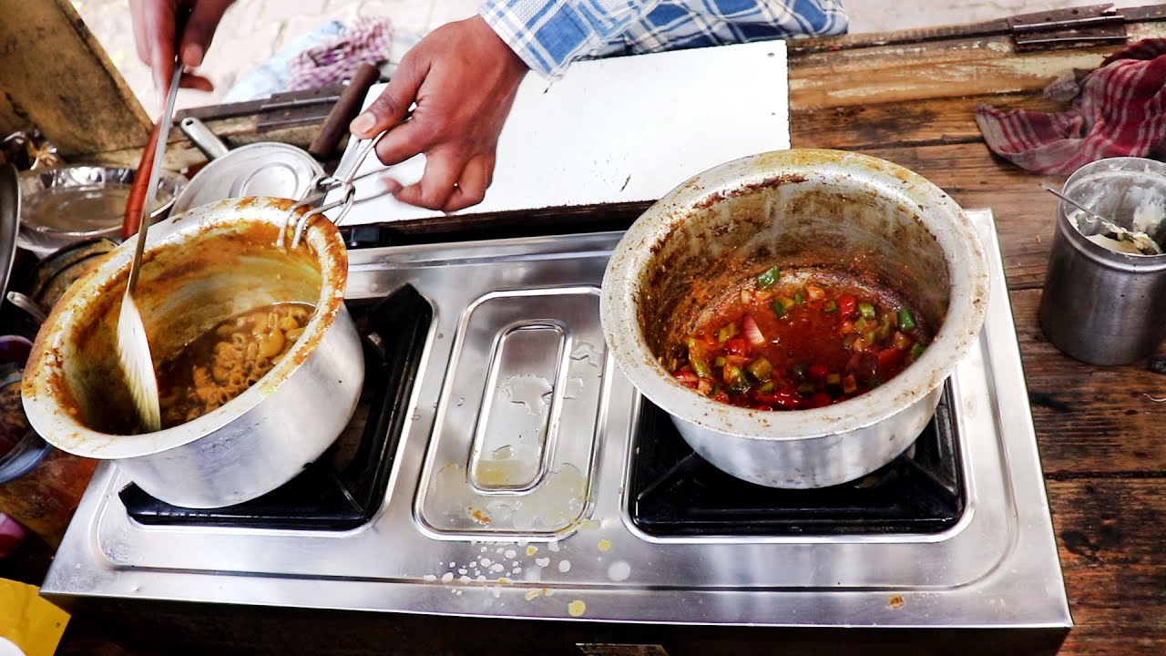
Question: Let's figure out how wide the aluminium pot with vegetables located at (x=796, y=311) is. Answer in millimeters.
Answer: approx. 253mm

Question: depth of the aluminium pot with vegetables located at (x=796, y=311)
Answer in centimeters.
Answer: approx. 80cm

